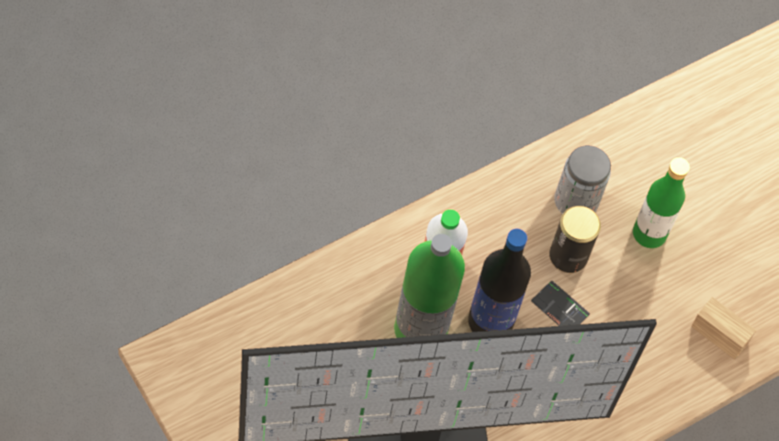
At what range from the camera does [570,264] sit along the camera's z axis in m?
3.171

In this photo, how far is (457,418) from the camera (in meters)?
2.902

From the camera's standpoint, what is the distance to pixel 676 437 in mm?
3957

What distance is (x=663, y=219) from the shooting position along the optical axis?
314.4 cm

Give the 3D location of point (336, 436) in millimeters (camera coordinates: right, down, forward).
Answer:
(-79, 325, 2912)

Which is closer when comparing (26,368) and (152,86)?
(26,368)

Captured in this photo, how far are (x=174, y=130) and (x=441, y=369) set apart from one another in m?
1.612

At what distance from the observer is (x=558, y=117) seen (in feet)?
14.057

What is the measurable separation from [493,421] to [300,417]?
30.7 cm

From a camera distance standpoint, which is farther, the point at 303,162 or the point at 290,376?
the point at 303,162

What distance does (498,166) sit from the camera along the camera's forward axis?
328.7 cm

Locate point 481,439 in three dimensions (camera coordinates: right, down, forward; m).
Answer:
(0.145, 0.345, 3.046)

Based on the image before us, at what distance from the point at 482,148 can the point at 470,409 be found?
1.429 m

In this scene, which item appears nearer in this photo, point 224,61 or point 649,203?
point 649,203

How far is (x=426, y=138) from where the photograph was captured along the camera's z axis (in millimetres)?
4232

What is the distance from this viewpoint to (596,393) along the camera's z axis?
9.442 ft

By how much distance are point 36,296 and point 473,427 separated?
4.434 ft

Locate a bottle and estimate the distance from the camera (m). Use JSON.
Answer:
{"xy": [501, 286], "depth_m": 2.965}
